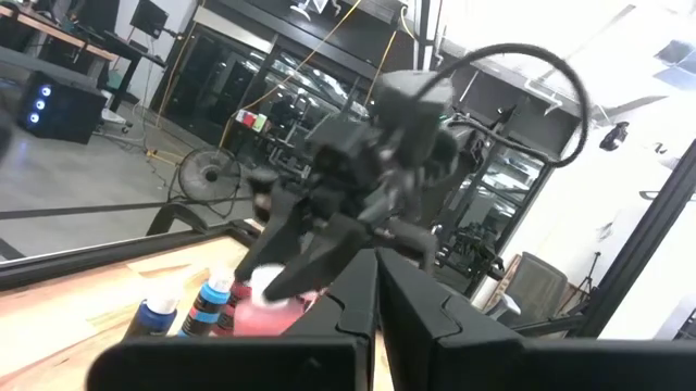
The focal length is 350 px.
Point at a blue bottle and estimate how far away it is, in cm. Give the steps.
Pixel: (156, 315)
Edge pixels: (138, 309), (171, 325)
Size in the image = √((171 - 138)² + (325 - 309)²) = 37 px
Real size ≈ 3.2 cm
Depth = focal length × real size / size in the image = 350 × 3.2 / 37 = 30.3 cm
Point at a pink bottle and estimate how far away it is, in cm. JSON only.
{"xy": [264, 318], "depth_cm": 24.5}
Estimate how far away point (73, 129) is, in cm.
301.9
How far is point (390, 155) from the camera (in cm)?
30.1
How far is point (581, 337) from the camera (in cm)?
63.9
